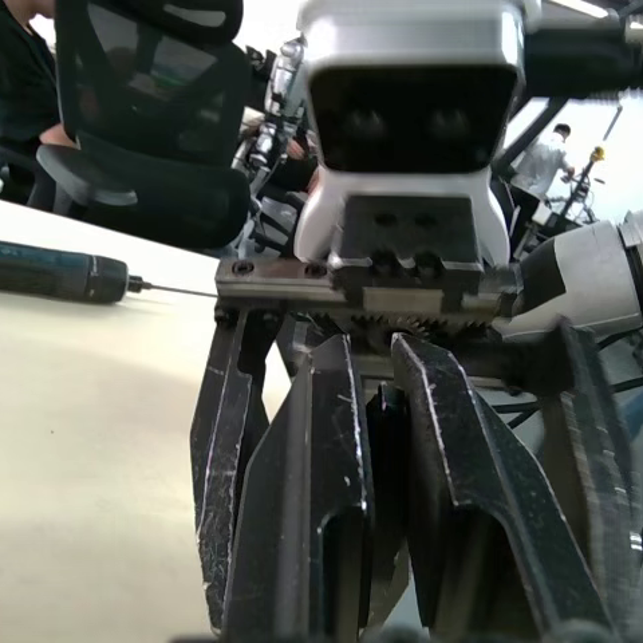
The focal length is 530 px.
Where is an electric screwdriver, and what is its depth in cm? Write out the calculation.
Location: (10, 261)
Edge pixels: (53, 298), (59, 250)
Size in pixels = √((59 - 53)² + (298 - 250)²) = 48 px
True size ≈ 4.0 cm
Distance = focal length · true size / size in pixels = 530 · 4.0 / 48 = 44.2 cm
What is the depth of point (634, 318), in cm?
27.2
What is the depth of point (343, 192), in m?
0.134
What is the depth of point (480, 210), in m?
0.133
